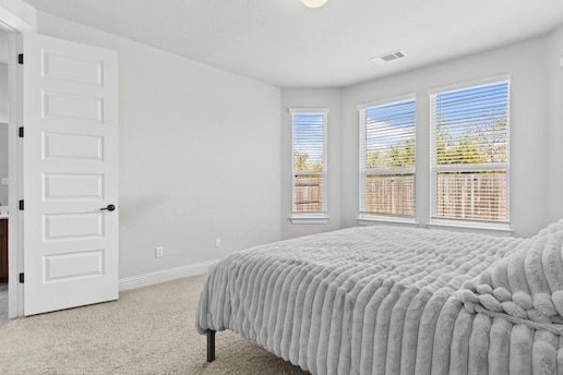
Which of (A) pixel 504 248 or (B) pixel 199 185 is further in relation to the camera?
(B) pixel 199 185

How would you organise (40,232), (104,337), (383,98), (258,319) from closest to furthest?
1. (258,319)
2. (104,337)
3. (40,232)
4. (383,98)

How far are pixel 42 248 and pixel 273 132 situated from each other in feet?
10.6

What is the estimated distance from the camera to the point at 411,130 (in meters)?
4.57

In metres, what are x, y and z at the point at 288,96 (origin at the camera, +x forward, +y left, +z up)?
(5.29, -0.11, 1.39)

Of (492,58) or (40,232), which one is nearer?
(40,232)

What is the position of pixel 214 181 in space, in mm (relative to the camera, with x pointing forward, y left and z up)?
(4463, 866, 75)

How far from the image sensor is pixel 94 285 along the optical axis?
10.3 feet

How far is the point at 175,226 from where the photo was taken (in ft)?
13.3

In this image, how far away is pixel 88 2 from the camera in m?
2.93

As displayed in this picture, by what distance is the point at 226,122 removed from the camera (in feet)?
15.1

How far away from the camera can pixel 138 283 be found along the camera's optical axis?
12.1 feet

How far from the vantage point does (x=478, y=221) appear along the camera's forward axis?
13.1ft

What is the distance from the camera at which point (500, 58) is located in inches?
148

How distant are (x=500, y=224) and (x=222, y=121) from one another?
11.6 ft

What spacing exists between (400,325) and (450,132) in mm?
3610

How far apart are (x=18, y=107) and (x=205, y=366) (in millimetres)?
2593

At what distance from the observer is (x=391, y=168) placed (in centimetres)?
478

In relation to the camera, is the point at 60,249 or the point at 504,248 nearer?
the point at 504,248

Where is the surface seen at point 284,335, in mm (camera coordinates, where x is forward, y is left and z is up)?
(1610, -13, -698)

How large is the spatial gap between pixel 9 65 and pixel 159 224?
6.41ft

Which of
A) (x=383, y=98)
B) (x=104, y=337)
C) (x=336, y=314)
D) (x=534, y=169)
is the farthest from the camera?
(x=383, y=98)

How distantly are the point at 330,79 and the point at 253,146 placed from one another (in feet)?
4.70
